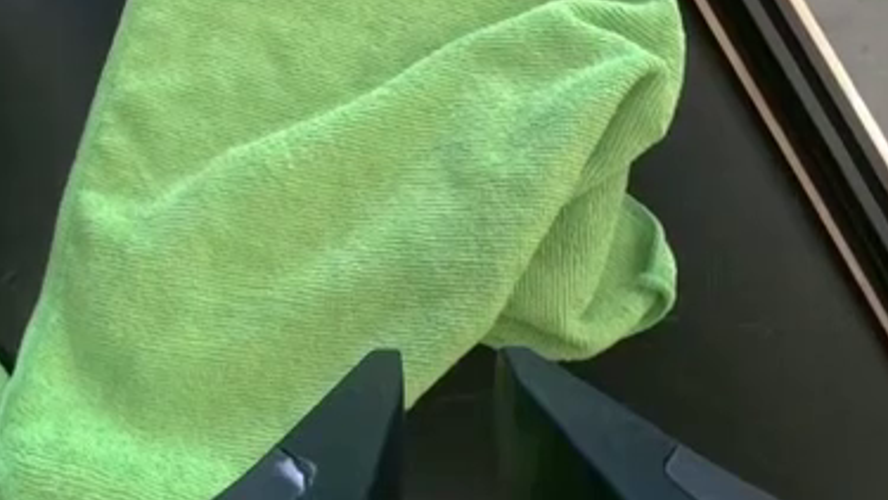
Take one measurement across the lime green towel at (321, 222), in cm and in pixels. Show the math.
Physical size ≈ 22.1 cm
Edges: (80, 144), (641, 327)
Size in pixels = √((641 − 80)² + (327 − 144)²) = 590 px
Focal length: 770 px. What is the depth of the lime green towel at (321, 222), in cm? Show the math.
Distance from the camera = focal length × physical size / size in pixels = 770 × 22.1 / 590 = 28.8 cm
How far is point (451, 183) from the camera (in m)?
0.272
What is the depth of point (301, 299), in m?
0.270
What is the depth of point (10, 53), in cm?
29.8
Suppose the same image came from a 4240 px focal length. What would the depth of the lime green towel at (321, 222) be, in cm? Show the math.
Distance from the camera = focal length × physical size / size in pixels = 4240 × 22.1 / 590 = 158.8 cm
